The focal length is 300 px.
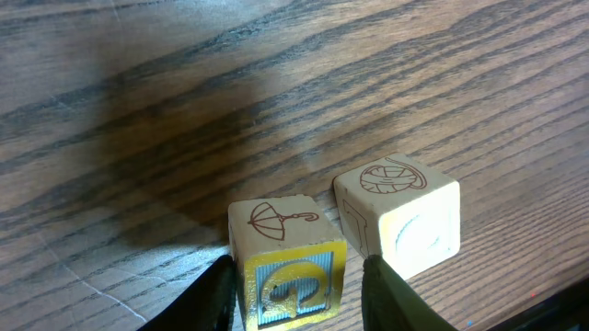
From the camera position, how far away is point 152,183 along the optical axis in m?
0.091

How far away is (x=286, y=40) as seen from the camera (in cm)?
8.9

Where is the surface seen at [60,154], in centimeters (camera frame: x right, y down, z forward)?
(-6.4, -0.3, 8.0)

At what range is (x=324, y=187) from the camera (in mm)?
111

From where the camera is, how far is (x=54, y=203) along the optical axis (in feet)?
0.275

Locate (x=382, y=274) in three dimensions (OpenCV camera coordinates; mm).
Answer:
(23, 29, 80)

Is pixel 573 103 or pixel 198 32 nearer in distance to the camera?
pixel 198 32

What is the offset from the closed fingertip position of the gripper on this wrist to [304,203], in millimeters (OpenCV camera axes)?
(4, -21, 4)

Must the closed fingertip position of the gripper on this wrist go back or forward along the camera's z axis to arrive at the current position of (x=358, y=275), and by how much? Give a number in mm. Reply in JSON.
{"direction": "forward", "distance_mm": 39}

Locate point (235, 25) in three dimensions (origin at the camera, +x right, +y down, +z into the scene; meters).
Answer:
(-0.017, -0.039, 0.083)

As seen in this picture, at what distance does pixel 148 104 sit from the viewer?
0.083 m

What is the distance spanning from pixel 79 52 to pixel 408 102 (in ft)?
0.337

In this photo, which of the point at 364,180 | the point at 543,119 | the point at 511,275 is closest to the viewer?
the point at 364,180

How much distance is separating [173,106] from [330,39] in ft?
0.170

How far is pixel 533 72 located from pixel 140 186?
159 mm

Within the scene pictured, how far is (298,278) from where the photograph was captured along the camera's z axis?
0.269 feet

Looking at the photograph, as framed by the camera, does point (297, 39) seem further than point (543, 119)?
No

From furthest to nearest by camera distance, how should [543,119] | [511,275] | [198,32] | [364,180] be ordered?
[511,275], [543,119], [364,180], [198,32]

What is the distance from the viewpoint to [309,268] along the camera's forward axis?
8.2 cm

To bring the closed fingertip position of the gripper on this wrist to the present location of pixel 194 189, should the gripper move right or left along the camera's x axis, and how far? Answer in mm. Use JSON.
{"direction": "left", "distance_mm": 31}

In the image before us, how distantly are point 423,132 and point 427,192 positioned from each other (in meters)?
0.037

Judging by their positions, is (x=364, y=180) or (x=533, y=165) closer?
(x=364, y=180)

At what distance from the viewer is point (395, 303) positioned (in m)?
0.066

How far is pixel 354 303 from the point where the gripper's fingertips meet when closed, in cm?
6.2

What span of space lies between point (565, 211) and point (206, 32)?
0.211m

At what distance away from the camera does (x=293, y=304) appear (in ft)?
0.275

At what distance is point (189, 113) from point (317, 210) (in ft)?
0.160
